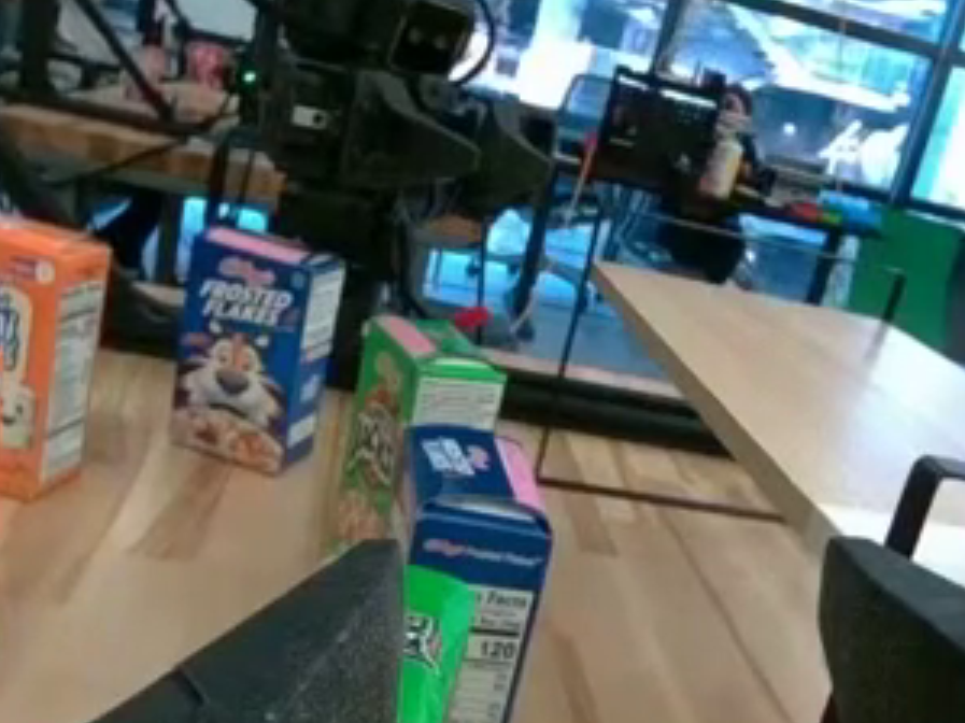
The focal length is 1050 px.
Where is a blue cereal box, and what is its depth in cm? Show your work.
Position in the image: (263, 282)
Edges: (231, 459), (272, 240)
Apparent span = √((272 - 231)² + (459 - 240)²) = 223 px
Real span ≈ 12.6 cm
Distance from the camera = focal length · real span / apparent span = 1050 · 12.6 / 223 = 59.3 cm
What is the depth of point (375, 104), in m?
0.546
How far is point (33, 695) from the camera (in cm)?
36.9
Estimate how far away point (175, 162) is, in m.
1.828
